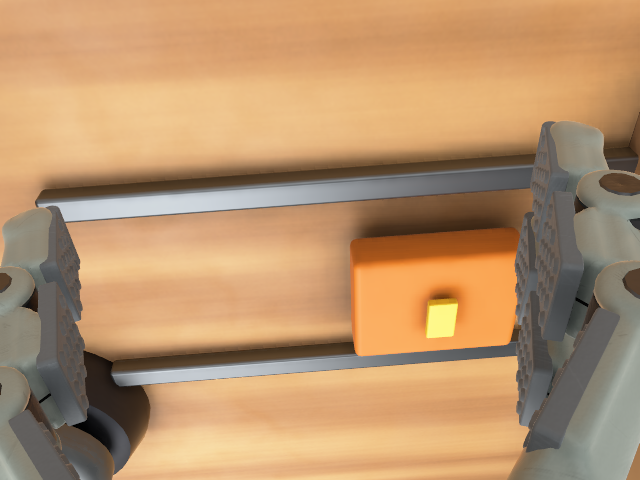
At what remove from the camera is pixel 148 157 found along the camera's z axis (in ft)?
0.715

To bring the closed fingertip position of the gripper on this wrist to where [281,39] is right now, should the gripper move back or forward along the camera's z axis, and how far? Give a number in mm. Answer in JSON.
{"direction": "forward", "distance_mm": 47}

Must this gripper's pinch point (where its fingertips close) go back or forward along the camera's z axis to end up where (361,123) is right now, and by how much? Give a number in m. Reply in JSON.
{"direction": "forward", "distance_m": 0.068}

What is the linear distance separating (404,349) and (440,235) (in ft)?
0.185

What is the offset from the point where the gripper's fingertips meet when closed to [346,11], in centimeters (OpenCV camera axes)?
(1.4, -7.1, 4.3)

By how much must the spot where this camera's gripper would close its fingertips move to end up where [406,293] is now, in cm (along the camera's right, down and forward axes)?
(4.1, 2.8, 8.6)

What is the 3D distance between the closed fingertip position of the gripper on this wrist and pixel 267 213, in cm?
9.3

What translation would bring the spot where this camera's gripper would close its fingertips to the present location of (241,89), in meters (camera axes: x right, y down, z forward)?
(-0.023, -0.049, 0.057)

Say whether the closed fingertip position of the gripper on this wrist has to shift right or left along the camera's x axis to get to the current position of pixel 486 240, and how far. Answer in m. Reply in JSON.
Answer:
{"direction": "right", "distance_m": 0.074}

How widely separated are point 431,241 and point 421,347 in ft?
0.173

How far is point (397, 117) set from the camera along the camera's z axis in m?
0.213

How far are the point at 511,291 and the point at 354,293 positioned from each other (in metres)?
0.066

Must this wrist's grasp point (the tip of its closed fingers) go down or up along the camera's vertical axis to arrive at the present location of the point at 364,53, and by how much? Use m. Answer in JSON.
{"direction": "up", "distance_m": 0.060}

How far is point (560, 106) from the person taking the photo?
214mm

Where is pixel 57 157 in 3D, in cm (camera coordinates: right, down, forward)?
(-10.1, -3.2, 21.6)

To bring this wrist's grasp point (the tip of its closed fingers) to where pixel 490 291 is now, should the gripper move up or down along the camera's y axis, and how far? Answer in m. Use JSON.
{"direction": "down", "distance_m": 0.028}

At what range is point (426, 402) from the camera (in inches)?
12.81

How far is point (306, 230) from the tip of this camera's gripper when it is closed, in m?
0.098

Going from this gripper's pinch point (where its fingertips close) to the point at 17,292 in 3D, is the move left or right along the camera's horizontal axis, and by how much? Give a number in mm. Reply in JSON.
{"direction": "left", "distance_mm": 55}

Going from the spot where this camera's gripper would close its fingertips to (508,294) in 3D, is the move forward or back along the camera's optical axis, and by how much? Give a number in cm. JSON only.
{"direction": "forward", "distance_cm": 9.0}
